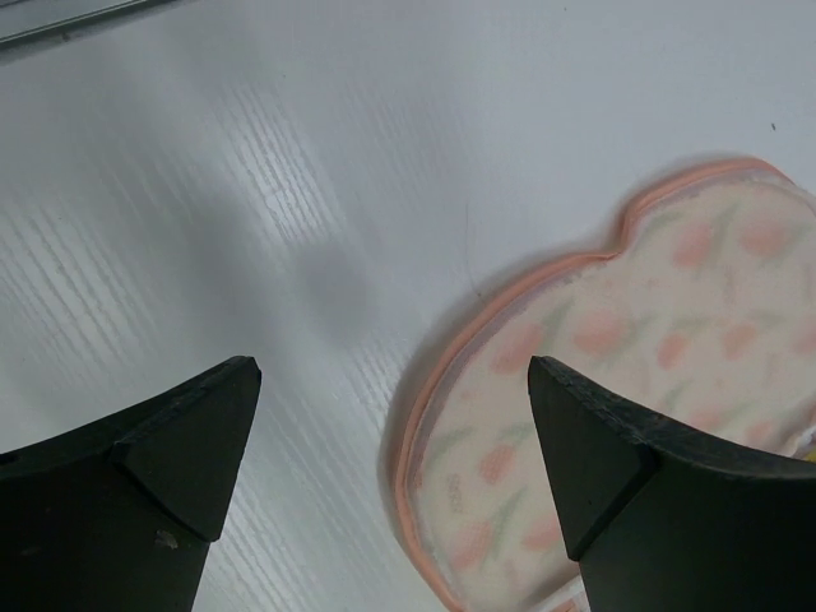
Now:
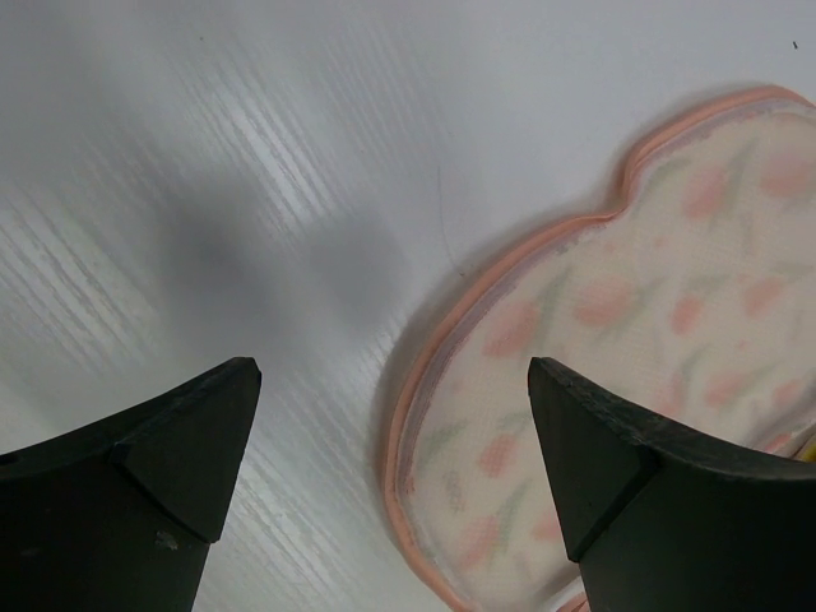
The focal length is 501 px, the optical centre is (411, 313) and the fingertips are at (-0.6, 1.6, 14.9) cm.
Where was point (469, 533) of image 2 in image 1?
[465, 535]
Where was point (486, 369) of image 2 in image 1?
[493, 382]
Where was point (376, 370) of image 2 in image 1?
[397, 373]
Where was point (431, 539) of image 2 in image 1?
[432, 535]
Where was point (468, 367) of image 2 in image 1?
[477, 378]
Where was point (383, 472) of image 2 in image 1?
[394, 467]
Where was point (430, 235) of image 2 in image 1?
[454, 257]
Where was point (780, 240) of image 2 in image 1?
[757, 292]
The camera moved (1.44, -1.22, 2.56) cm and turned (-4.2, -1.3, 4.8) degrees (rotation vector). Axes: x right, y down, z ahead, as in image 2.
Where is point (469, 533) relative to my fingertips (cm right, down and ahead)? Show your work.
In image 1: (465, 535)
Lens distortion: small
Corrected for the turn = (465, 535) rotated by (4.2, 1.3, -4.8) degrees = (491, 487)
Disparity in y = 487 − 533 = -46 px
Pixels from centre = 487 − 313 = 174 px
Depth = (focal length × move down − pixels from centre × move ahead) / disparity = (501 × (-1.22) − 174 × 2.56) / (-46) = (-611.22 − 445.44) / (-46) = -1056.66 / (-46) = 23.0 cm
Right of the camera = (x − centre x) × depth / focal length = (469 − 411) × 23.0 / 501 = 2.7 cm
Down from the camera = (y − centre y) × depth / focal length = (533 − 313) × 23.0 / 501 = 10.1 cm
Offset = (right, down, depth) − fingertips = (2.7, 10.1, 23.0) − (-0.6, 1.6, 14.9) = (3.3, 8.5, 8.1) cm
If I closed now, would that point be between the fingertips? no
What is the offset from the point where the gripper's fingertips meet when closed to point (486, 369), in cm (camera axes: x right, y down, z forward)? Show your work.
In image 1: (493, 382)
Lens distortion: small
Corrected for the turn = (493, 382) rotated by (4.2, 1.3, -4.8) degrees = (508, 338)
Disparity in y = 338 − 369 = -31 px
Pixels from centre = 338 − 313 = 25 px
Depth = (focal length × move down − pixels from centre × move ahead) / disparity = (501 × (-1.22) − 25 × 2.56) / (-31) = (-611.22 − 64) / (-31) = -675.22 / (-31) = 21.8 cm
Right of the camera = (x − centre x) × depth / focal length = (486 − 411) × 21.8 / 501 = 3.3 cm
Down from the camera = (y − centre y) × depth / focal length = (369 − 313) × 21.8 / 501 = 2.4 cm
Offset = (right, down, depth) − fingertips = (3.3, 2.4, 21.8) − (-0.6, 1.6, 14.9) = (3.9, 0.8, 6.9) cm
If I closed now, would that point be between the fingertips? no
